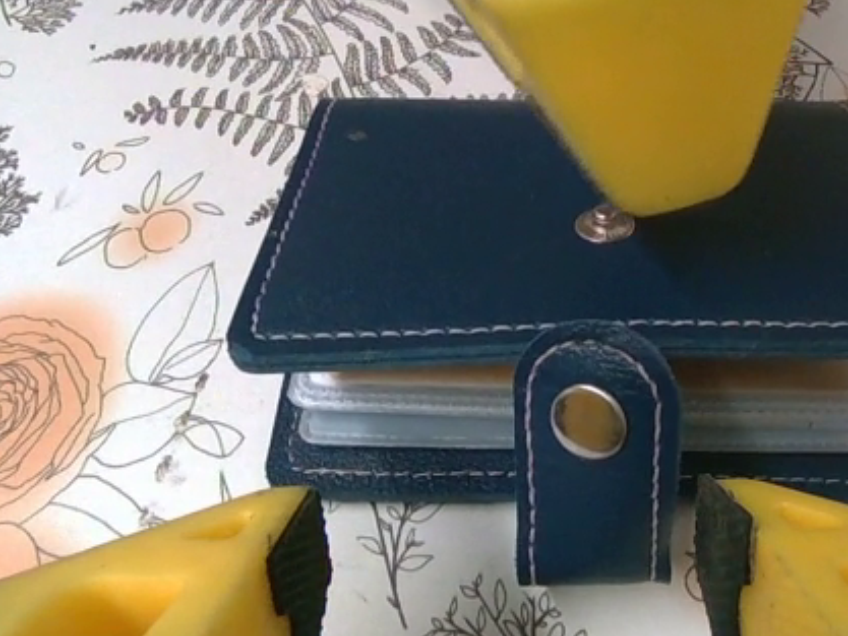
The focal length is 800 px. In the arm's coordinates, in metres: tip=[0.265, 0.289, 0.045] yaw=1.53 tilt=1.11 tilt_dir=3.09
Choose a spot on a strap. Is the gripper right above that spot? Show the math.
Strap: pixel (598, 452)
Spot straight below the gripper: (511, 557)
Gap right in the image ~ 0.012 m
Gap up in the image ~ 0.008 m
Image right, in the arm's axes = (cos(yaw), sin(yaw)) = (cos(1.53), sin(1.53)) = (0.041, 0.999)
Image up, in the arm's axes = (-sin(yaw), cos(yaw)) = (-0.999, 0.041)
Move = gap right * image right + gap up * image up = 0.012 * (0.041, 0.999) + 0.008 * (-0.999, 0.041) = (-0.008, 0.012) m
New position = tip + move = (0.265, 0.289) + (-0.008, 0.012) = (0.257, 0.301) m
Length of the move = sqrt((-0.008)**2 + 0.012**2) = 0.014 m
Lined up (within 0.02 m)? 0.014 < 0.02, so yes
